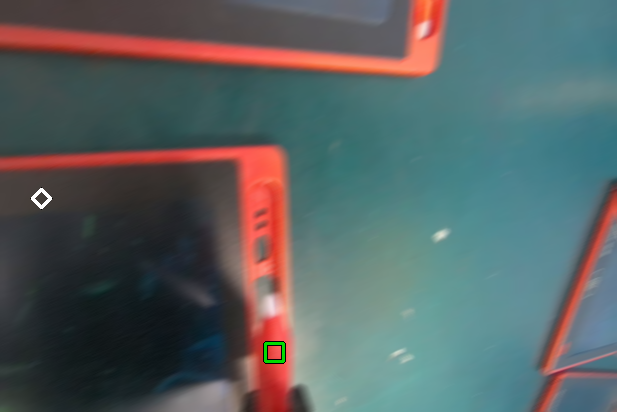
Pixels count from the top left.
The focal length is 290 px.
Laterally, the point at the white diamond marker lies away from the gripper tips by 2.1 in left.
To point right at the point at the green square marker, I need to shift 0.0 in right and 0.9 in up.
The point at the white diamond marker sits 2.7 in from the camera.
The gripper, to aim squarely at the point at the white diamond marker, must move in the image up.
